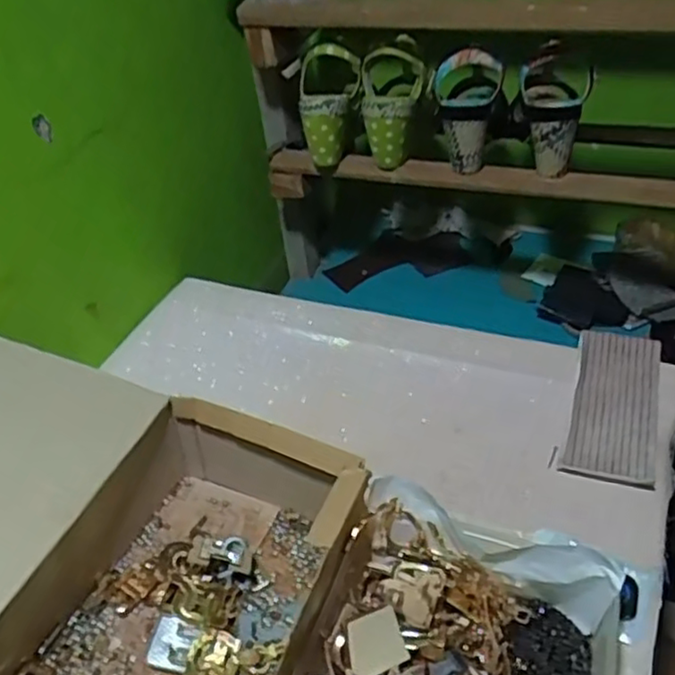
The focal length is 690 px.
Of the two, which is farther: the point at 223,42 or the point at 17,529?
the point at 223,42

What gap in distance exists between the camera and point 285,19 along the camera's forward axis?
2.742 ft

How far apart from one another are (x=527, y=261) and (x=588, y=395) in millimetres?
453

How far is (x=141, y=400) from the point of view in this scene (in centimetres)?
59.5

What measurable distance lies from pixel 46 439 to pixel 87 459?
4.2 centimetres

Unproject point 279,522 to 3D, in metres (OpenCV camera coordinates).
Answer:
(-0.052, 0.165, 0.620)

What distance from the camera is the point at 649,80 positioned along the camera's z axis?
93.2 cm

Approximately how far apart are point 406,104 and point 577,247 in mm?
476

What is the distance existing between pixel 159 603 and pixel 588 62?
0.746 m

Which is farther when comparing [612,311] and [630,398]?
[612,311]

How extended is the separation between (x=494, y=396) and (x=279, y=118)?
509 millimetres

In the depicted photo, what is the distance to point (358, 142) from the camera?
3.329 feet

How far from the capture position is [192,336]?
0.807 m

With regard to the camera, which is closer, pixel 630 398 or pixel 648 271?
pixel 630 398

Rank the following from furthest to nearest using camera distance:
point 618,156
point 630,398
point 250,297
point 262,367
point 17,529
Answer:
point 618,156 → point 250,297 → point 262,367 → point 630,398 → point 17,529

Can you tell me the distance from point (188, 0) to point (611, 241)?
710 mm

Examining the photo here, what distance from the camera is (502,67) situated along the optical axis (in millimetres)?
805

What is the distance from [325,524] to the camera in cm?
49.3

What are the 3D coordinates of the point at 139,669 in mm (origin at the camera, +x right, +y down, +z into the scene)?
(-152, 255, 534)

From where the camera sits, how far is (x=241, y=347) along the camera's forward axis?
798mm

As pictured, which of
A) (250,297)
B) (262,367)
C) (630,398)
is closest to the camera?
(630,398)

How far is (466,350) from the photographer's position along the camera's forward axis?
29.48 inches

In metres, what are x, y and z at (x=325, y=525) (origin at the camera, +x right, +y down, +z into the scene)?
(-0.008, 0.133, 0.493)
